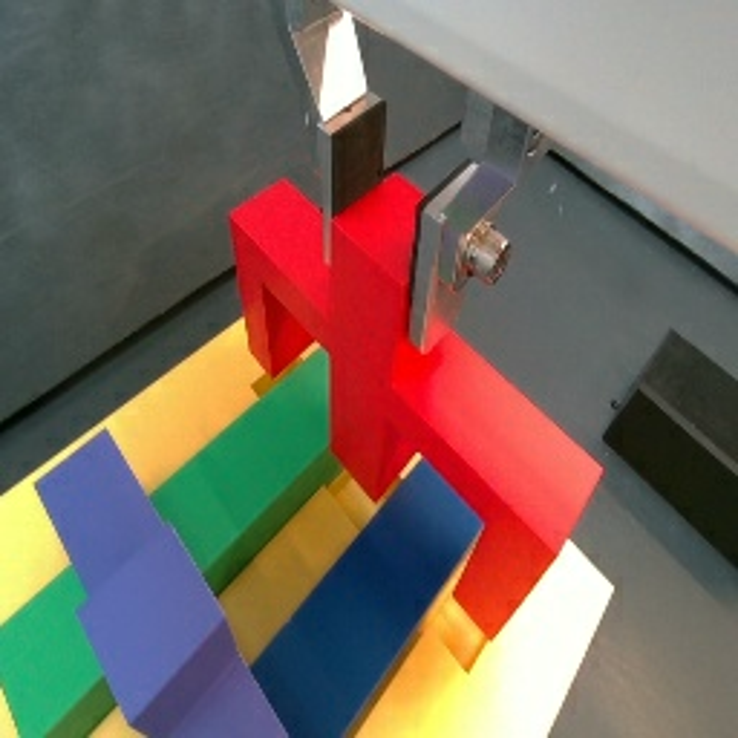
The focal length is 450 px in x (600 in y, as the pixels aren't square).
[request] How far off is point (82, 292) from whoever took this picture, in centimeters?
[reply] Approximately 30.6 cm.
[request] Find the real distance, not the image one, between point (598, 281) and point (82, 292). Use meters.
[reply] ~0.435 m
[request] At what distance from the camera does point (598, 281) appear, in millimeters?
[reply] Maybe 427 mm.
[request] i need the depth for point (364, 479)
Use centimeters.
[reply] The depth is 19.7 cm.
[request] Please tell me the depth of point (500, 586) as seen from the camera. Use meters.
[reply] I'd estimate 0.152 m.
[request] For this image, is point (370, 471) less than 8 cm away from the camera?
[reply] No.
